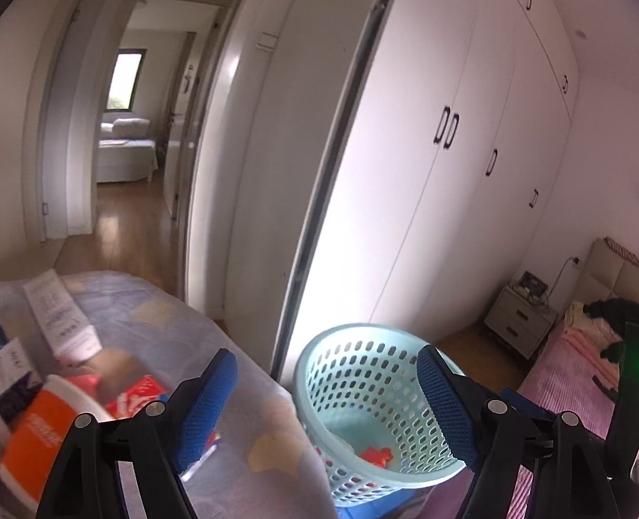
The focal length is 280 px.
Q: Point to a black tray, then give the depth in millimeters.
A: not in view
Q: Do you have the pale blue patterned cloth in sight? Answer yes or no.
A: yes
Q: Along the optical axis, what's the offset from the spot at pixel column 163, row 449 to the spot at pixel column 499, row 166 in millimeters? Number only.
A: 929
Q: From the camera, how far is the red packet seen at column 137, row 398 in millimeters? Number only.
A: 176
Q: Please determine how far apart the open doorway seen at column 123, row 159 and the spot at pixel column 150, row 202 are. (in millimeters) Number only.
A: 863
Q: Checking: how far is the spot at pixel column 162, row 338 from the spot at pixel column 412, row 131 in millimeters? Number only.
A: 700
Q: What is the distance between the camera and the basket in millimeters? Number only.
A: 475
